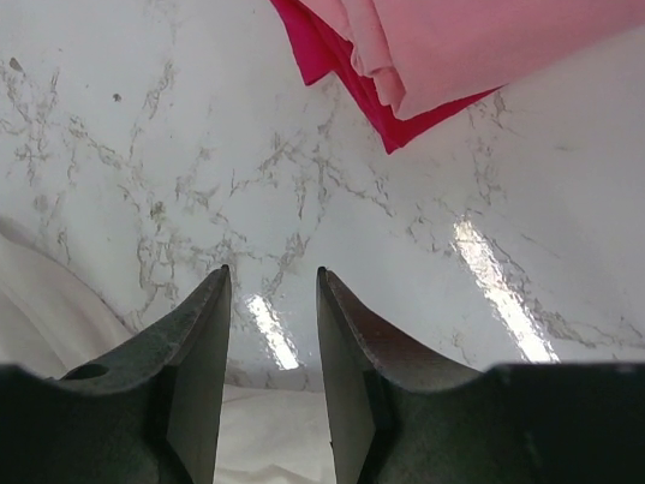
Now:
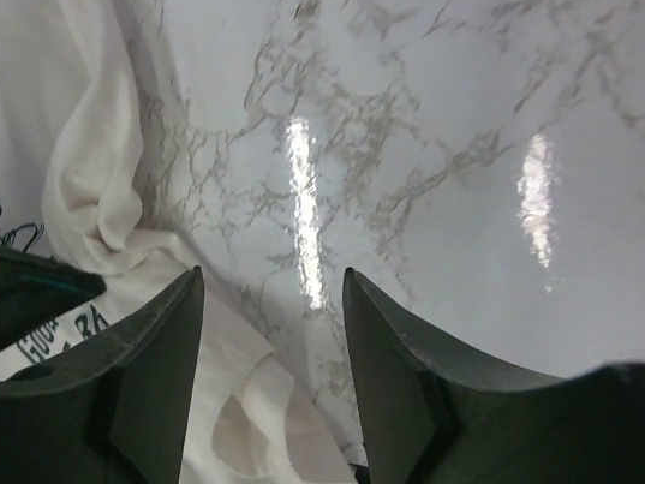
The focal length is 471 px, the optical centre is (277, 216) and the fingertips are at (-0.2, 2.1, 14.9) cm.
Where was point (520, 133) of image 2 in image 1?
[309, 228]
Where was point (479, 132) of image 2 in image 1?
[288, 238]
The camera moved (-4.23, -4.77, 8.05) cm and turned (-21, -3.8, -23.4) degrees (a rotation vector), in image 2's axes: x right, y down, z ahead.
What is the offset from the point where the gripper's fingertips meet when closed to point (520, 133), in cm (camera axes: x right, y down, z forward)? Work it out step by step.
Same point in image 1: (309, 228)
Lens distortion: small
With the camera's turn undone = (309, 228) rotated by (21, 3.8, 23.4) degrees = (371, 73)
Parallax in x = 371 - 520 = -149 px
Pixels from centre = 371 - 277 = 94 px
Depth = (focal length × move right - pixels from centre × move ahead) / parallax = (471 × (-4.23) - 94 × 8.05) / (-149) = (-1992.33 - 756.7) / (-149) = -2749.03 / (-149) = 18.4 cm
Right of the camera = (x - centre x) × depth / focal length = (520 - 277) × 18.4 / 471 = 9.5 cm
Down from the camera = (y - centre y) × depth / focal length = (133 - 216) × 18.4 / 471 = -3.2 cm
From the fingertips = (right, down, depth) - fingertips = (9.5, -3.2, 18.4) - (-0.2, 2.1, 14.9) = (9.7, -5.3, 3.5) cm
Between the fingers? no
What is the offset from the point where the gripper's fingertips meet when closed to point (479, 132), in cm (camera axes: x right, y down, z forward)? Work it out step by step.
Same point in image 1: (288, 238)
Lens distortion: small
With the camera's turn undone = (288, 238) rotated by (21, 3.8, 23.4) degrees = (346, 74)
Parallax in x = 346 - 479 = -133 px
Pixels from centre = 346 - 277 = 69 px
Depth = (focal length × move right - pixels from centre × move ahead) / parallax = (471 × (-4.23) - 69 × 8.05) / (-133) = (-1992.33 - 555.45) / (-133) = -2547.78 / (-133) = 19.2 cm
Right of the camera = (x - centre x) × depth / focal length = (479 - 277) × 19.2 / 471 = 8.2 cm
Down from the camera = (y - centre y) × depth / focal length = (132 - 216) × 19.2 / 471 = -3.4 cm
From the fingertips = (right, down, depth) - fingertips = (8.2, -3.4, 19.2) - (-0.2, 2.1, 14.9) = (8.4, -5.5, 4.3) cm
Between the fingers? no
